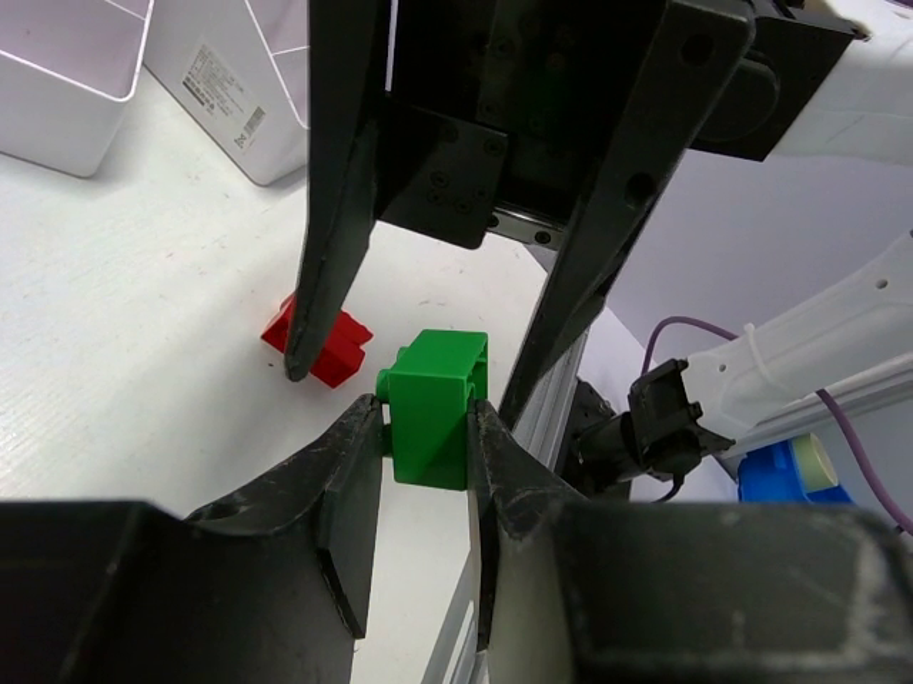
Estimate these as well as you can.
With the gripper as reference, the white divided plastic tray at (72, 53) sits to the left.
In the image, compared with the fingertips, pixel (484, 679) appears lower.
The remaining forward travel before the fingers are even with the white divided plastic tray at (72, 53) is 25 cm.
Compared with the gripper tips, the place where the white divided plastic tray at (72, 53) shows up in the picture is higher.
